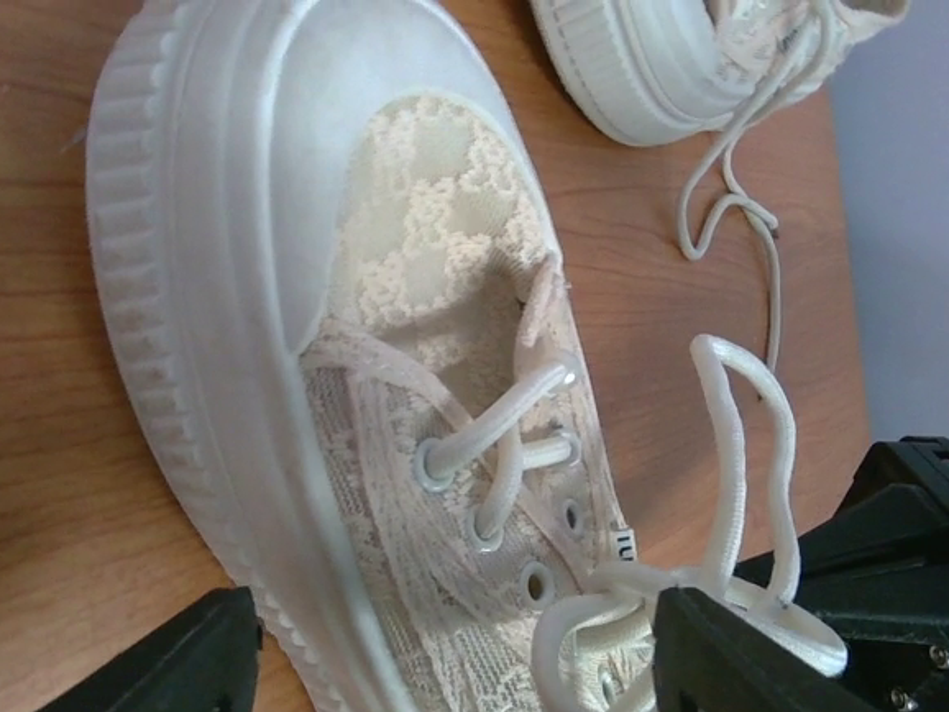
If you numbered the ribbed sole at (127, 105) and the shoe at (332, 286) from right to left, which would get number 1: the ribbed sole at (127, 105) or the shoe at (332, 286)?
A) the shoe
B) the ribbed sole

A) the shoe

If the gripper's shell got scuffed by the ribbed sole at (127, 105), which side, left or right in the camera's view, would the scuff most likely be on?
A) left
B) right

A) left

